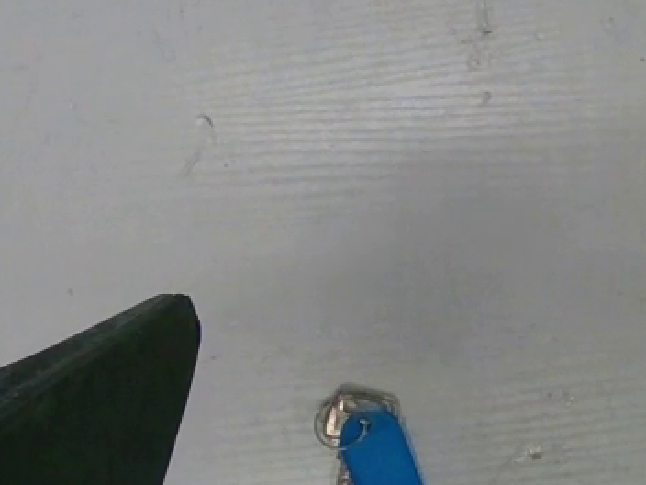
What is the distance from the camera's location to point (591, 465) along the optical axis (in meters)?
0.266

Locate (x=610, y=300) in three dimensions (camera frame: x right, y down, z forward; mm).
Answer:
(98, 20, 259)

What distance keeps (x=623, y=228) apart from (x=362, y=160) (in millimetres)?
91

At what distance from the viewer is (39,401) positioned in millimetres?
101

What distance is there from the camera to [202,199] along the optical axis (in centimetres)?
27.5

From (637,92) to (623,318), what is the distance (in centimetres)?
7.7

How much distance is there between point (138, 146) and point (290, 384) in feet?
0.311

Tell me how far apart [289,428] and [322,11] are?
14.1 centimetres

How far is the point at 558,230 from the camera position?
260 millimetres

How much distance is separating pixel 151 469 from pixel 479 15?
18.2 centimetres

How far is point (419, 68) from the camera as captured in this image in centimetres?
26.1

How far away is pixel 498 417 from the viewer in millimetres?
269

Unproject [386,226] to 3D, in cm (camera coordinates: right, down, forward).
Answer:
(2.2, -0.5, 26.8)

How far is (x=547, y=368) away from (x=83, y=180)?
168 mm

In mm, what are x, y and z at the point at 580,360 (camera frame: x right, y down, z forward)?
(88, 41, 263)

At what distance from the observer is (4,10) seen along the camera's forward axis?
277 millimetres

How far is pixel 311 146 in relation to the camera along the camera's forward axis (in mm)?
268

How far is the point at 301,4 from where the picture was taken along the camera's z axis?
0.264 m
